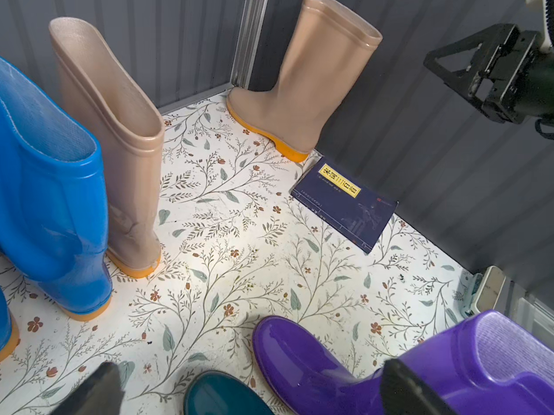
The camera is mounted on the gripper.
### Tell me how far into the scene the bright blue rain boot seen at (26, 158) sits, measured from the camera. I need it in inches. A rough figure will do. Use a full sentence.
The estimated depth of the bright blue rain boot seen at (26, 158) from the camera is 7 in.

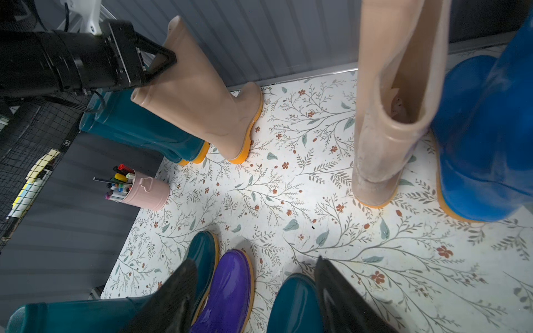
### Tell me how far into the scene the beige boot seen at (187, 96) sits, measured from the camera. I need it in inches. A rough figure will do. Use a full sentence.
The estimated depth of the beige boot seen at (187, 96) from the camera is 13 in.

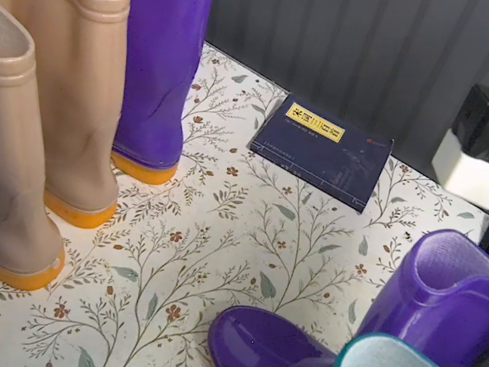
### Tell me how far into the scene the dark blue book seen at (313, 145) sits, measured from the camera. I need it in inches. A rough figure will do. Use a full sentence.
The estimated depth of the dark blue book seen at (313, 145) from the camera is 26 in.

